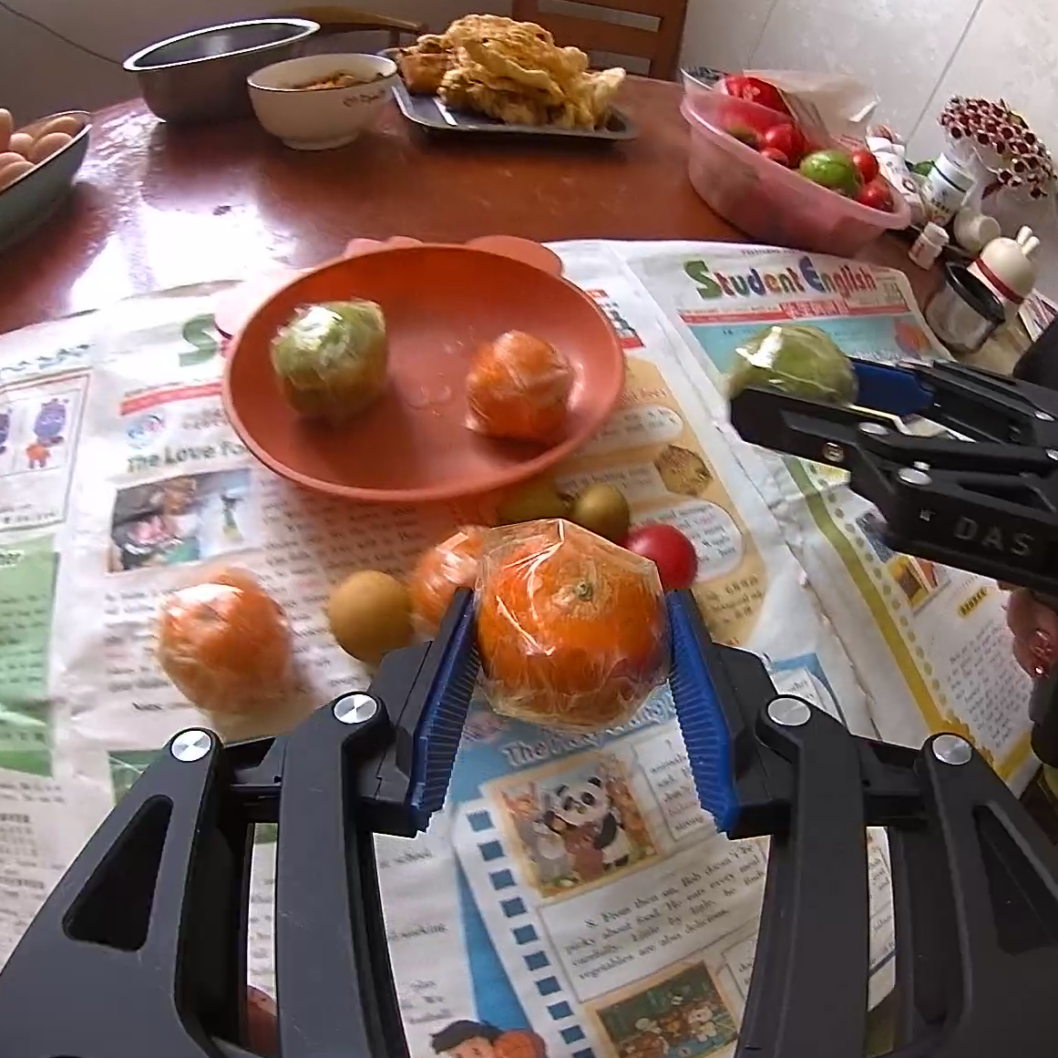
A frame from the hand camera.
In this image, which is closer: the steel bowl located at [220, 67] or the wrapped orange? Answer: the wrapped orange
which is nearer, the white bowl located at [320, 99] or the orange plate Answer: the orange plate
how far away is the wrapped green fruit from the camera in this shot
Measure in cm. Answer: 17.3 cm
